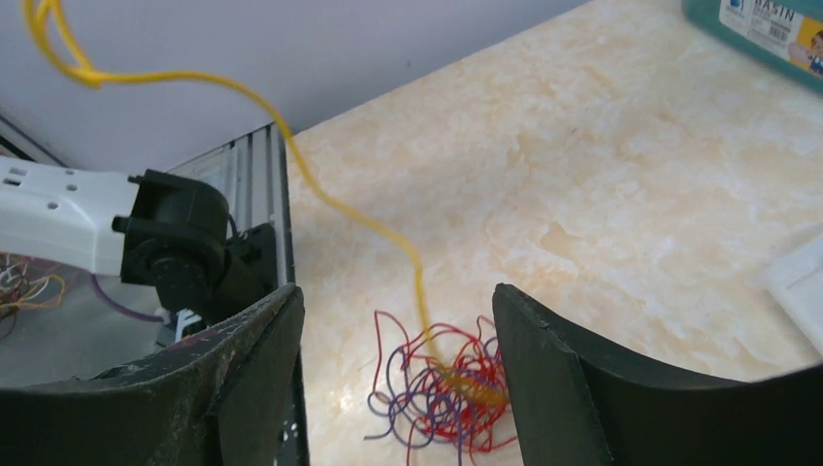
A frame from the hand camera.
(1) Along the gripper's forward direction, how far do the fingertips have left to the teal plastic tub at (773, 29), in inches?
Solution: 11.0
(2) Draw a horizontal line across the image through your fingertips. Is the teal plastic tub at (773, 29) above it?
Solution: yes
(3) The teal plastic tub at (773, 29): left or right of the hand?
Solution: right
